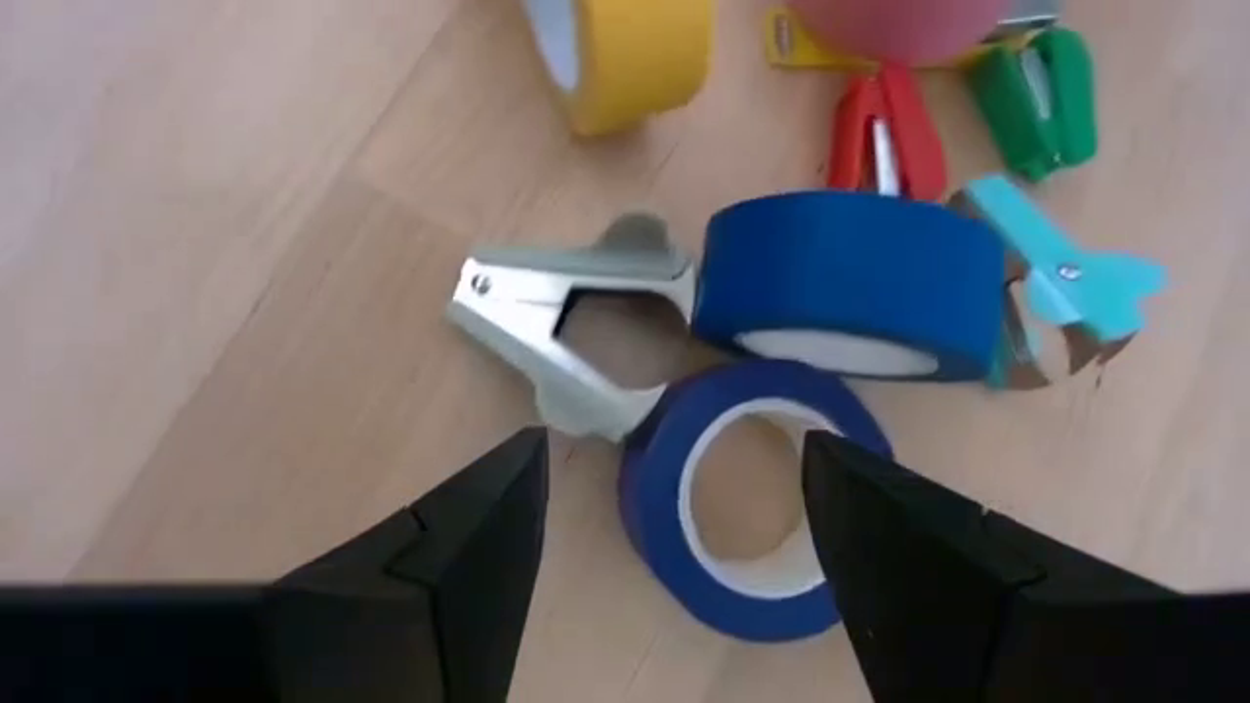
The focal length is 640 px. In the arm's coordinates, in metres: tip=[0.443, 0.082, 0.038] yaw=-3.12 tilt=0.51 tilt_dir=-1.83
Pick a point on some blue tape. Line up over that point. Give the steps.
Blue tape: at (852, 280)
Spot straight below the gripper: (651, 455)
Error right in the picture ≈ 0.030 m
Error up in the picture ≈ 0.032 m
Picture right, in the arm's axes = (cos(yaw), sin(yaw)) = (cos(-3.12), sin(-3.12)) = (-1.000, -0.022)
Picture up, in the arm's axes = (-sin(yaw), cos(yaw)) = (0.022, -1.000)
Move = error right × picture right + error up × picture up = 0.030 × (-1.000, -0.022) + 0.032 × (0.022, -1.000) = (-0.029, -0.033) m
New position = tip + move = (0.443, 0.082) + (-0.029, -0.033) = (0.414, 0.049) m
Distance to move = √((-0.029)² + (-0.033)²) = 0.044 m
Lined up before the move (within 0.02 m)? 0.044 ≥ 0.02, so no
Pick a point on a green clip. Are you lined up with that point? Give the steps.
Green clip: at (1030, 84)
Spot straight below the gripper: (651, 455)
Error right in the picture ≈ 0.108 m
Error up in the picture ≈ 0.102 m
Picture right, in the arm's axes = (cos(yaw), sin(yaw)) = (cos(-3.12), sin(-3.12)) = (-1.000, -0.022)
Picture up, in the arm's axes = (-sin(yaw), cos(yaw)) = (0.022, -1.000)
Move = error right × picture right + error up × picture up = 0.108 × (-1.000, -0.022) + 0.102 × (0.022, -1.000) = (-0.106, -0.104) m
New position = tip + move = (0.443, 0.082) + (-0.106, -0.104) = (0.337, -0.022) m
Distance to move = √((-0.106)² + (-0.104)²) = 0.148 m
Lined up (within 0.02 m)? 0.148 ≥ 0.02, so no
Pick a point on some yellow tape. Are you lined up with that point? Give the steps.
Yellow tape: at (622, 47)
Spot straight below the gripper: (651, 455)
Error right in the picture ≈ -0.011 m
Error up in the picture ≈ 0.078 m
Picture right, in the arm's axes = (cos(yaw), sin(yaw)) = (cos(-3.12), sin(-3.12)) = (-1.000, -0.022)
Picture up, in the arm's axes = (-sin(yaw), cos(yaw)) = (0.022, -1.000)
Move = error right × picture right + error up × picture up = -0.011 × (-1.000, -0.022) + 0.078 × (0.022, -1.000) = (0.013, -0.078) m
New position = tip + move = (0.443, 0.082) + (0.013, -0.078) = (0.456, 0.004) m
Distance to move = √(0.013² + (-0.078)²) = 0.079 m
Lined up (within 0.02 m)? 0.079 ≥ 0.02, so no
